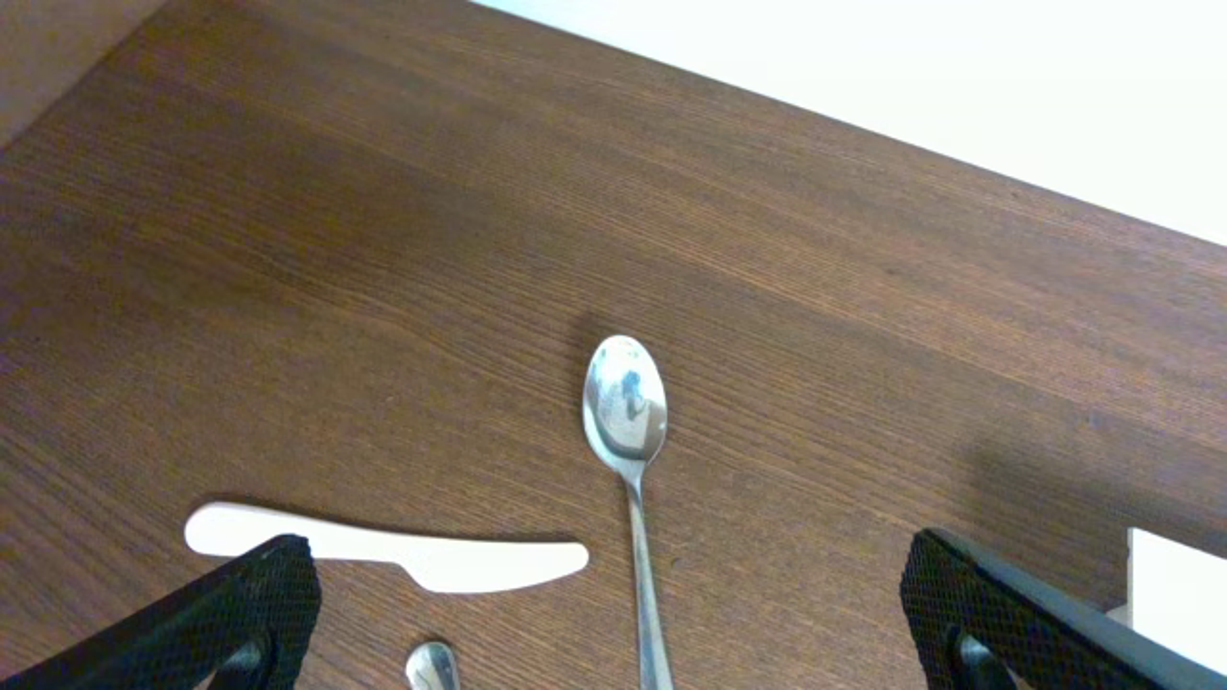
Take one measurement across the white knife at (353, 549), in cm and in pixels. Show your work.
Physical span ≈ 17.3 cm
Edges: (184, 530), (569, 574)
Apparent span = √((569 − 184)² + (574 − 530)²) = 388 px
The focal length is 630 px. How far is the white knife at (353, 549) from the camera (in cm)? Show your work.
Distance from the camera = focal length × physical span ÷ apparent span = 630 × 17.3 ÷ 388 = 28.1 cm
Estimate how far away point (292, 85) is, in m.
0.40
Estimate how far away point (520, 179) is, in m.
0.38
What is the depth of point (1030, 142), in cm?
37.9
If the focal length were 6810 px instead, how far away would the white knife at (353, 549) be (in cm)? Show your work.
Distance from the camera = focal length × physical span ÷ apparent span = 6810 × 17.3 ÷ 388 = 303.6 cm
